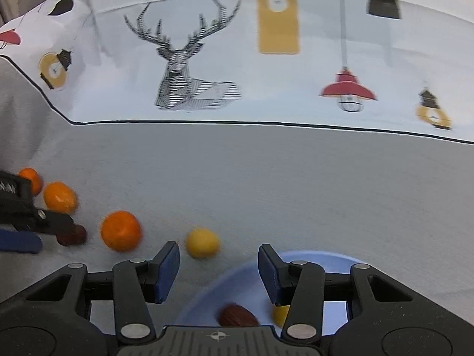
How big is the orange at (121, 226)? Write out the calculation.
Physical span ≈ 3.8 cm
Edge pixels: (121, 210), (121, 252)
Span in the image = 252 − 210 = 42 px
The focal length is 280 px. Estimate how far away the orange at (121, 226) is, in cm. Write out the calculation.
Depth = focal length × physical span / span in the image = 280 × 3.8 / 42 = 25.3 cm
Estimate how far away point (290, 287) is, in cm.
9.5
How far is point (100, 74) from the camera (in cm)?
44.9
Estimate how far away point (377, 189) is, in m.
0.264
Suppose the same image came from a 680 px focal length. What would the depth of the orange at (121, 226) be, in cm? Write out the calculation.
Depth = focal length × physical span / span in the image = 680 × 3.8 / 42 = 61.5 cm
